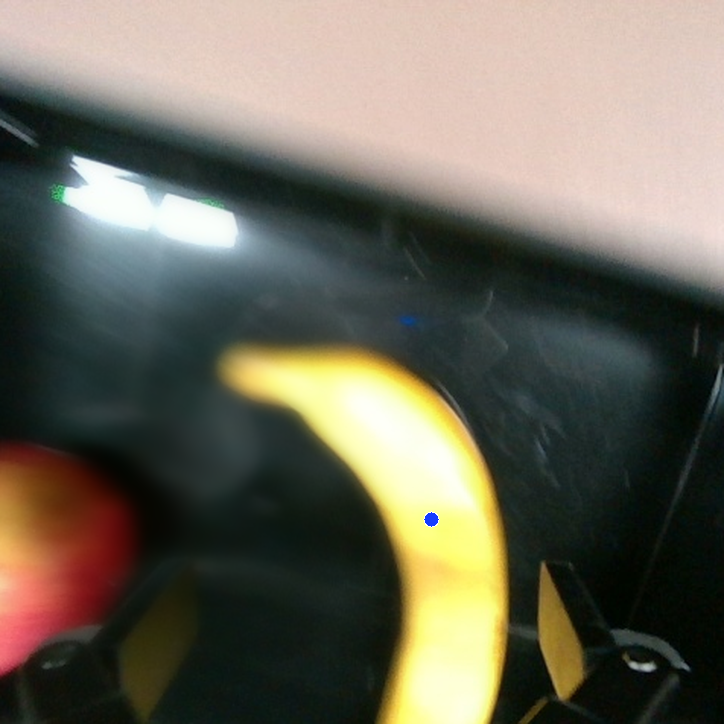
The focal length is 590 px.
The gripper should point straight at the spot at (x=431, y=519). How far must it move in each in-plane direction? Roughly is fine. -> 19 mm to the right and 10 mm up to line up with the spot at (x=431, y=519).
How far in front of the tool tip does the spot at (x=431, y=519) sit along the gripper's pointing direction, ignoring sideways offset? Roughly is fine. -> Something like 35 mm.
